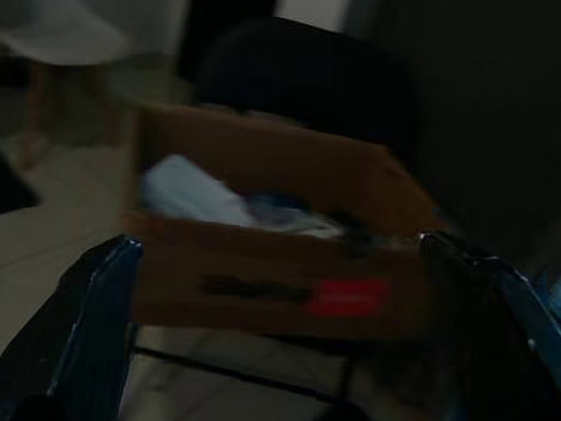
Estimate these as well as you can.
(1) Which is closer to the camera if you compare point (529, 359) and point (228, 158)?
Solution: Point (529, 359) is nearer.
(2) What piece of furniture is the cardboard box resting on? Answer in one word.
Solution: Chair
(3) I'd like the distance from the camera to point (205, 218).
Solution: Around 74.3 cm.
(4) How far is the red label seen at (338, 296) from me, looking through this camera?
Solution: 66.0 cm from the camera.
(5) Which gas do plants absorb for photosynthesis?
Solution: Carbon dioxide
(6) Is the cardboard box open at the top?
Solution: Yes, the box is open and its contents are visible.
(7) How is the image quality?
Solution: Dark and blurry
